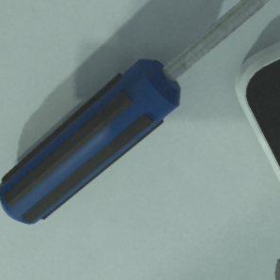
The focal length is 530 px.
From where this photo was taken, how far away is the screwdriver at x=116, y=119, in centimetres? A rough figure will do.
15 cm.
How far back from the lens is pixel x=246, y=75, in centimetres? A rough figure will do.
15 cm.
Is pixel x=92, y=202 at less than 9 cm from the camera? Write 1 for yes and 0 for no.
0
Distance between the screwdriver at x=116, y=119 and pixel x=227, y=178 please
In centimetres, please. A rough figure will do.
5 cm.
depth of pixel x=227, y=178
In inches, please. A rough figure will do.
7 in.
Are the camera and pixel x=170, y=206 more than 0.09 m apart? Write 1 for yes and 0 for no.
1
